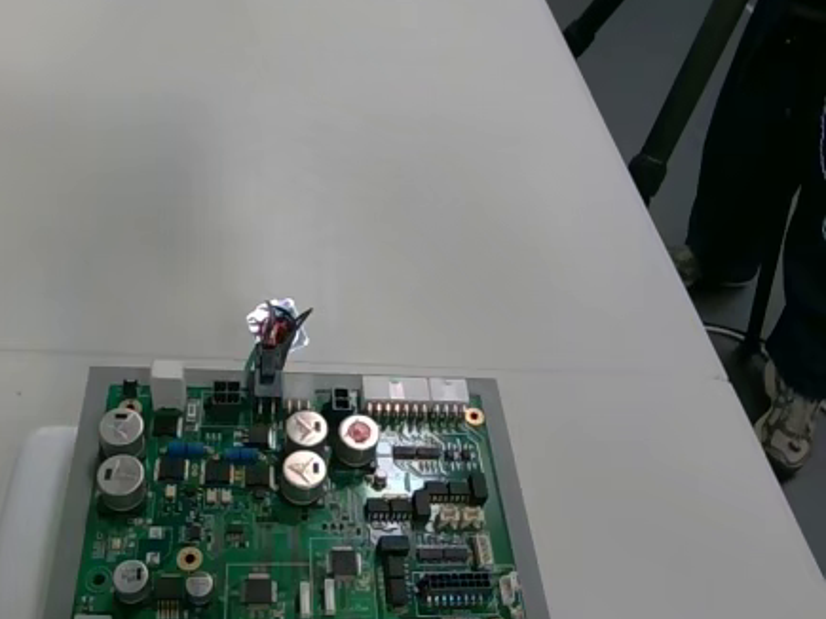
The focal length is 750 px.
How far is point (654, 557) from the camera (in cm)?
48.0
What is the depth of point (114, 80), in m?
0.748
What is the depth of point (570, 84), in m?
0.890
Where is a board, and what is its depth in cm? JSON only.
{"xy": [413, 574], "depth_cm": 29.9}
